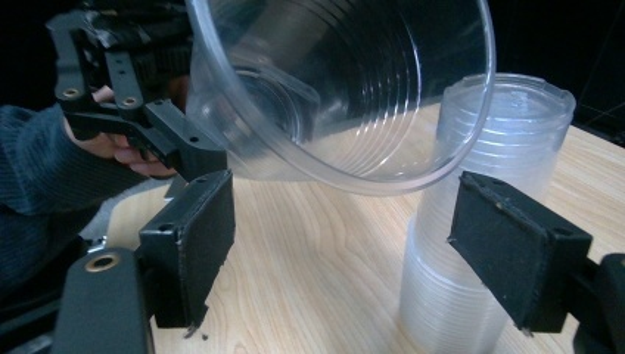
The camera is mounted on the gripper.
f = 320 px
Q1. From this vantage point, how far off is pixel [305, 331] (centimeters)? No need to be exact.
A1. Pixel [305, 331] sits about 25cm away.

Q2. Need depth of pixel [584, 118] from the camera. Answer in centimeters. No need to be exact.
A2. The depth is 121cm.

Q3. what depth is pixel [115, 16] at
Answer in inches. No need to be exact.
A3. Close to 6in.

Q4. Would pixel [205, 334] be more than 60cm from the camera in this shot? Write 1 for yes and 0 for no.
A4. 0

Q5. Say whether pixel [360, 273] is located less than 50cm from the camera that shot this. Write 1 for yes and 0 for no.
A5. 1

